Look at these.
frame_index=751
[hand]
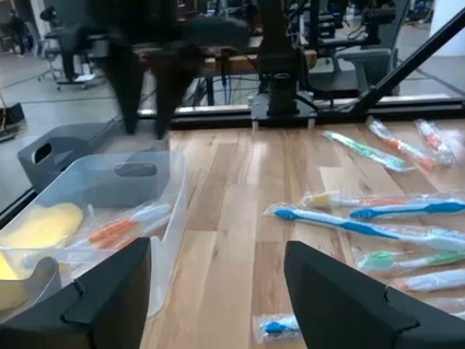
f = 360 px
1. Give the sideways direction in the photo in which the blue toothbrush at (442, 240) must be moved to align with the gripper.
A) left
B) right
A
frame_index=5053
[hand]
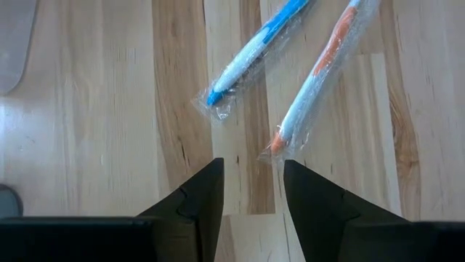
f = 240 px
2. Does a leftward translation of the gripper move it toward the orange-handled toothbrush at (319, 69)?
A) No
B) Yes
A
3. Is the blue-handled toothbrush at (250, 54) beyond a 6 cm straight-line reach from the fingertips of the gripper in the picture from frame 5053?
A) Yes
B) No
A
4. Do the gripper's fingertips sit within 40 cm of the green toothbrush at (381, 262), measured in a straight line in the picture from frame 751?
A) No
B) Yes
B
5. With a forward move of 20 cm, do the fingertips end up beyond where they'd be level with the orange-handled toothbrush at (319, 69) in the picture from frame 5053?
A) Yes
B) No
A
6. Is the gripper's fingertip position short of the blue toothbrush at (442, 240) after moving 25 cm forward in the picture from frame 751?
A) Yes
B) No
B
